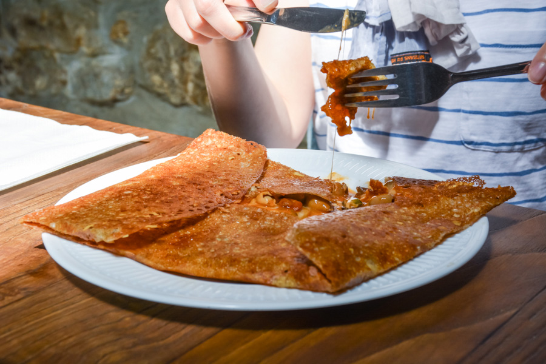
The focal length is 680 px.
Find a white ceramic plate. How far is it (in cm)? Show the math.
Position in the image: (264, 295)
Edge pixels: (60, 264), (485, 234)
Span in the image = √((485 − 60)² + (264 − 234)²) = 426 px
Real span ≈ 23.8 cm
Depth = focal length × real span ÷ span in the image = 680 × 23.8 ÷ 426 = 38.0 cm
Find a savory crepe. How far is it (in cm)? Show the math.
Position in the image: (266, 218)
Edge pixels: (25, 218), (506, 199)
Span in the image = √((506 − 25)² + (218 − 199)²) = 481 px
Real span ≈ 31.0 cm
Depth = focal length × real span ÷ span in the image = 680 × 31.0 ÷ 481 = 43.8 cm
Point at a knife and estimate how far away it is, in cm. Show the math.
Position in the image: (301, 18)
Edge pixels: (229, 11), (363, 20)
Span in the image = √((363 − 229)² + (20 − 11)²) = 134 px
Real span ≈ 9.9 cm
Depth = focal length × real span ÷ span in the image = 680 × 9.9 ÷ 134 = 50.2 cm
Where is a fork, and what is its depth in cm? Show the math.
Position in the image: (419, 82)
Edge pixels: (344, 95), (528, 66)
Span in the image = √((528 − 344)² + (95 − 66)²) = 186 px
Real span ≈ 13.7 cm
Depth = focal length × real span ÷ span in the image = 680 × 13.7 ÷ 186 = 50.1 cm
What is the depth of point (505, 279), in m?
0.404
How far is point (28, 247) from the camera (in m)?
0.445
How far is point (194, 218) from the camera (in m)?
0.454
